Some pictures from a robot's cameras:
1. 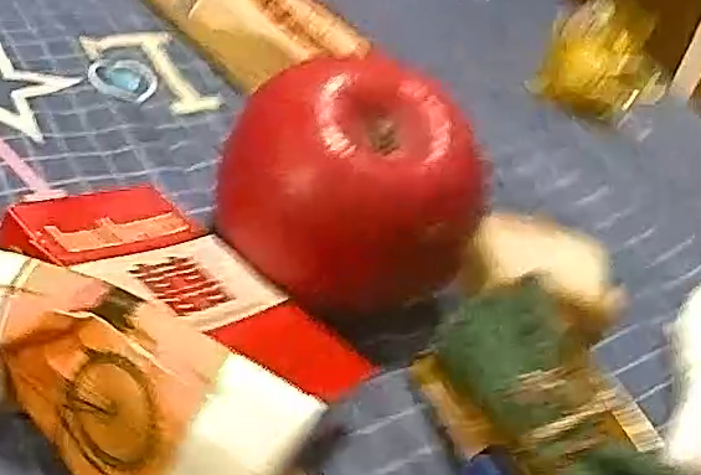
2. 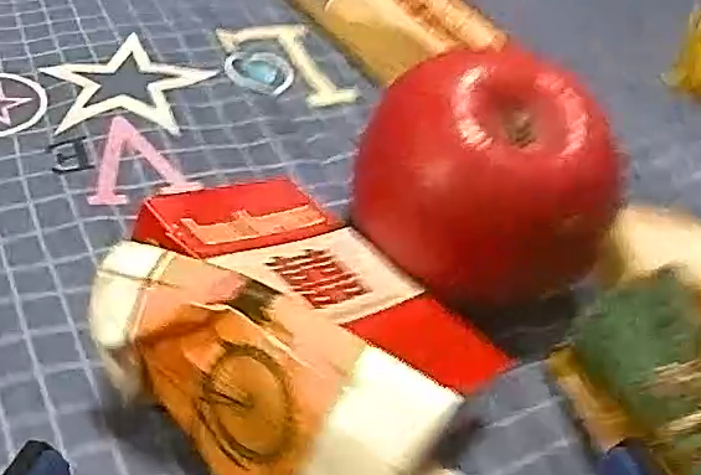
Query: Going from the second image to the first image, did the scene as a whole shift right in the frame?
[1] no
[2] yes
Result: [1]
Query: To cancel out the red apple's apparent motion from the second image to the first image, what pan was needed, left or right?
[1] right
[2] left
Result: [2]
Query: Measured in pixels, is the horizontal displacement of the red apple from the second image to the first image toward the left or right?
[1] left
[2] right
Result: [1]
